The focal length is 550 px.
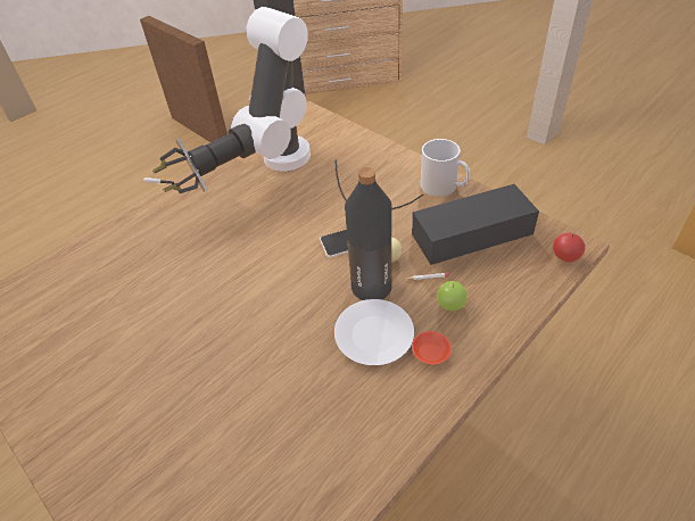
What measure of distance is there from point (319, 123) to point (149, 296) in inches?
28.99

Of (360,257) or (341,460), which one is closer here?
(341,460)

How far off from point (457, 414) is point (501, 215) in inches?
18.01

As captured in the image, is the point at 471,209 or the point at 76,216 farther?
the point at 76,216

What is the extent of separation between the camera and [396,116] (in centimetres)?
287.7

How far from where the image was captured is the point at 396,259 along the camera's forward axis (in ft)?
3.992

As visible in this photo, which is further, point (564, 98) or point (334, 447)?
point (564, 98)

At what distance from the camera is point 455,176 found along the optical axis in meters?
1.357

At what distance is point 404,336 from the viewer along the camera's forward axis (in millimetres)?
1090

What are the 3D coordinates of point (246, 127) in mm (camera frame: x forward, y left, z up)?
(1286, 239, 314)

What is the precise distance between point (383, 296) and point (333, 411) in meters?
0.272

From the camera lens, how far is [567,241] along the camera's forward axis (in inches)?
46.18

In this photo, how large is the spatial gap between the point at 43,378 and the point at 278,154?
0.699 metres

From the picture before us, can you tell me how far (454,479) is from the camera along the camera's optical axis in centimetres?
160.5

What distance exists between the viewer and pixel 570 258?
1.179 m

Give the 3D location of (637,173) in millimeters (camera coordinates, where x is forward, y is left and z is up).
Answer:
(2455, -1289, 388)

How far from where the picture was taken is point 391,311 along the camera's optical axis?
1.131 m
